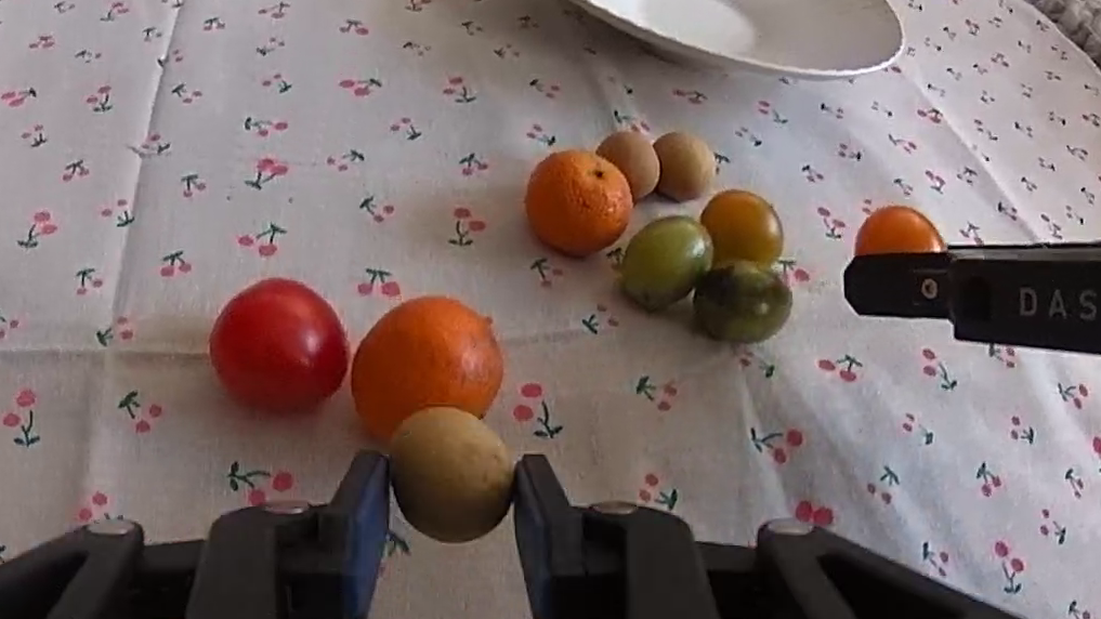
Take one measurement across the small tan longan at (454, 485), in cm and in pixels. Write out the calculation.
Real size: about 2.6 cm
Opposite edges: (439, 407), (466, 542)
Size in the image = sqrt((466 - 439)^2 + (542 - 407)^2) = 138 px
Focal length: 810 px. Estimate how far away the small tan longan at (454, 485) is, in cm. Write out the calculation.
Distance from the camera = focal length * real size / size in the image = 810 * 2.6 / 138 = 15.3 cm
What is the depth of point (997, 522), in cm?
21.8
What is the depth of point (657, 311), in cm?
26.8
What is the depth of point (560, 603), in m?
0.101
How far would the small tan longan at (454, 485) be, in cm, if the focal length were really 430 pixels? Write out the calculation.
Distance from the camera = focal length * real size / size in the image = 430 * 2.6 / 138 = 8.1 cm
